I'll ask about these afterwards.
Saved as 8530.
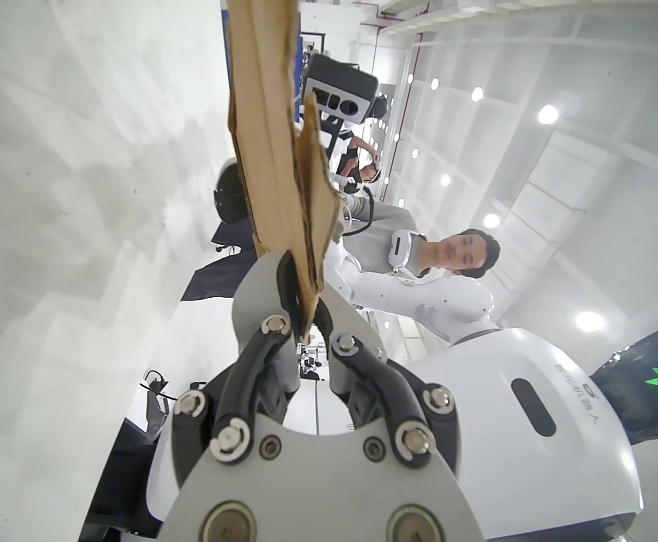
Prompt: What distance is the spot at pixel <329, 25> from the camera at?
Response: about 5.64 m

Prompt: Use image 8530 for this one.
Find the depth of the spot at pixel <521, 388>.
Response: about 0.29 m

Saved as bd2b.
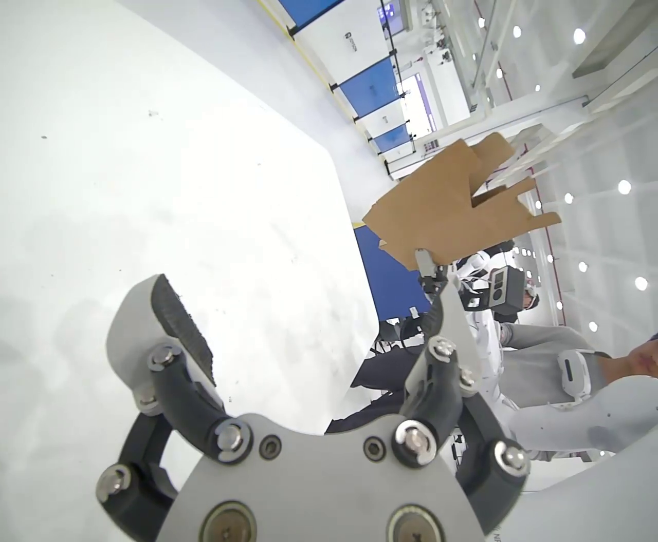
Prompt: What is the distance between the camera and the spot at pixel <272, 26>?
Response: about 2.35 m

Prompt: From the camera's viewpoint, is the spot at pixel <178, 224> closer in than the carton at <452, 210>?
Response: yes

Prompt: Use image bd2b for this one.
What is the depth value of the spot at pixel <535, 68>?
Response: about 4.21 m

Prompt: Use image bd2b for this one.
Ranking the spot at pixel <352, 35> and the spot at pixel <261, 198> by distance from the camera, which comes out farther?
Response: the spot at pixel <352, 35>

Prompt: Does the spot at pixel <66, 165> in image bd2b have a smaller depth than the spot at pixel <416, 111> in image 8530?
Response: yes

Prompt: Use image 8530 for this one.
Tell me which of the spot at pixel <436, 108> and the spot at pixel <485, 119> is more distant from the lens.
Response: the spot at pixel <436, 108>

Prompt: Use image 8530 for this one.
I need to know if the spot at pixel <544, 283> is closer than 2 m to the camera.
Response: no

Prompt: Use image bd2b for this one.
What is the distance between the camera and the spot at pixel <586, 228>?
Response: about 4.58 m

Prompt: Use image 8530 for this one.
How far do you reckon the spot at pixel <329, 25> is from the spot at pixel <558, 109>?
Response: about 5.67 m

